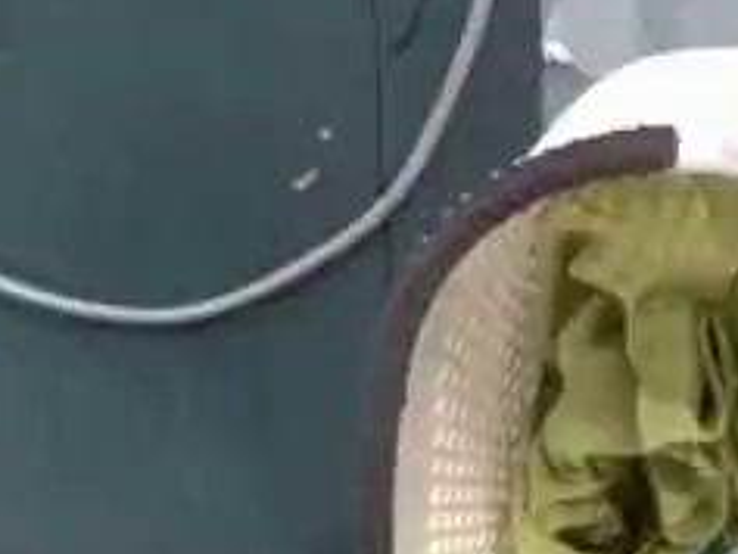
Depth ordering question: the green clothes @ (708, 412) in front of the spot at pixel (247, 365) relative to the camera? Yes
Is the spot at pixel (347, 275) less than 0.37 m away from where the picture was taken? No
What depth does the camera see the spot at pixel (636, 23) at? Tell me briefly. The distance between the lens and the spot at pixel (636, 23) is 0.450 m.
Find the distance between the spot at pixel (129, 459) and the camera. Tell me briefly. The depth of the spot at pixel (129, 459) is 0.643 m.
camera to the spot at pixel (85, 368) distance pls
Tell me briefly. The spot at pixel (85, 368) sits 0.623 m from the camera.
